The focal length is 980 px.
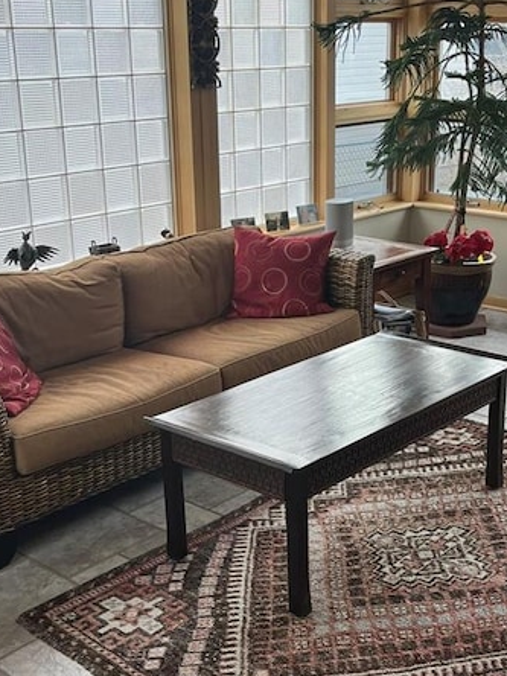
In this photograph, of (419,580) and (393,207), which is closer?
(419,580)

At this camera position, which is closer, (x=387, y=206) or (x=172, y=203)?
(x=172, y=203)

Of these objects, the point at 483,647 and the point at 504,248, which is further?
the point at 504,248

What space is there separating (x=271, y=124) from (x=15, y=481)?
114 inches

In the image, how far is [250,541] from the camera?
3.28 metres

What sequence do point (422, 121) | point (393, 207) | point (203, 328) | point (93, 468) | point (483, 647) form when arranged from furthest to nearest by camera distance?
point (393, 207)
point (422, 121)
point (203, 328)
point (93, 468)
point (483, 647)

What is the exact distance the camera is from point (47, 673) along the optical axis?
2.63 metres

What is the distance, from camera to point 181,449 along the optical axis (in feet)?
9.99

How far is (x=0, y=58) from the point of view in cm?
413

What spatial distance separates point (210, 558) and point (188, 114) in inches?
94.3

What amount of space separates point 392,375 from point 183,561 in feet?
3.16

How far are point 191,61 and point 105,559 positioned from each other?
251cm

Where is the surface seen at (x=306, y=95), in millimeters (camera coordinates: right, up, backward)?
(305, 1371, -5584)

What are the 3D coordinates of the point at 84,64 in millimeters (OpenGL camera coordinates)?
(-744, 1210, -4453)

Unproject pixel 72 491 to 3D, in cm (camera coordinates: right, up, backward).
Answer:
(-60, -51, -331)

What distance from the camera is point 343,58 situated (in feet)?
18.9

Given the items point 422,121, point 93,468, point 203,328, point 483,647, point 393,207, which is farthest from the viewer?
point 393,207

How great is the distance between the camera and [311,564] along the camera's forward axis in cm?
311

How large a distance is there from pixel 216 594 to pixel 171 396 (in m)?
0.84

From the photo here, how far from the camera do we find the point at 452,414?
330cm

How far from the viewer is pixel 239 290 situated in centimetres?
442

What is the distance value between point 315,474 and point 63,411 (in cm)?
97

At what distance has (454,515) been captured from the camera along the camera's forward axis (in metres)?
3.39
